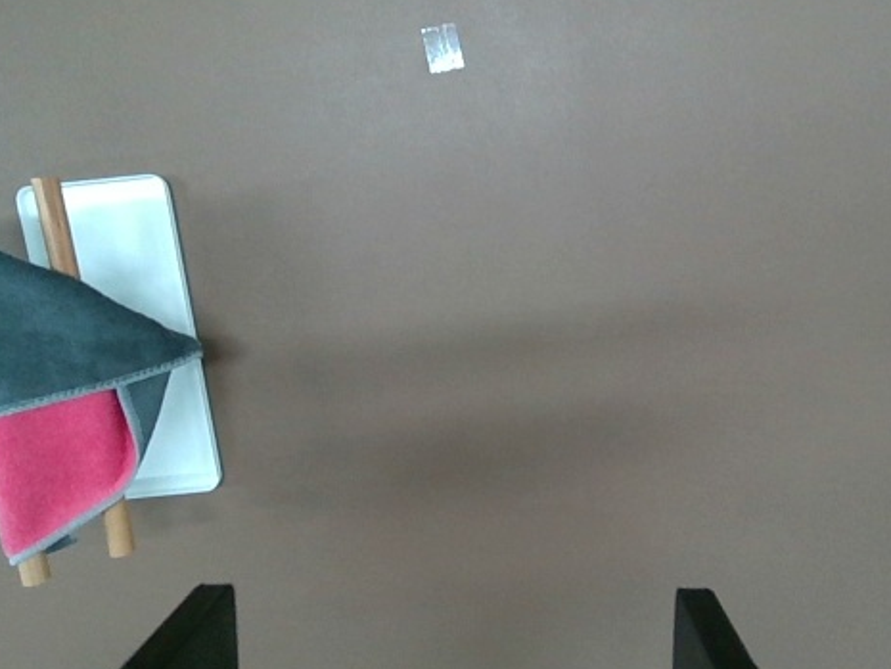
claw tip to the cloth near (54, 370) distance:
37 cm
